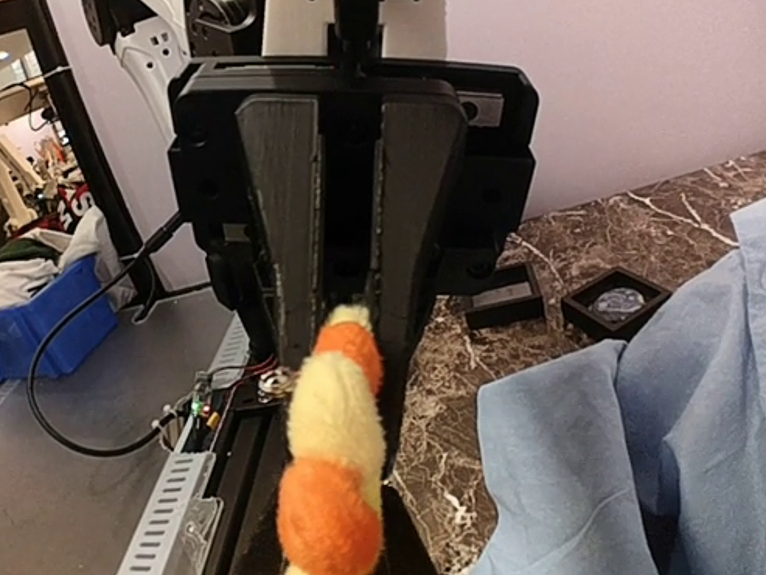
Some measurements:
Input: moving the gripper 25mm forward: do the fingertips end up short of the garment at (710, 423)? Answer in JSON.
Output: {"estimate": true}
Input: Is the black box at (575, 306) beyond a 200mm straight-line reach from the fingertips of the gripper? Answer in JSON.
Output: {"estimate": true}
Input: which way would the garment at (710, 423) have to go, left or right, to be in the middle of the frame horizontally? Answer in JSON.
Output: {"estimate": "left"}
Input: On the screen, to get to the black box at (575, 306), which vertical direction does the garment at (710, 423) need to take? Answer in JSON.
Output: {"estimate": "up"}
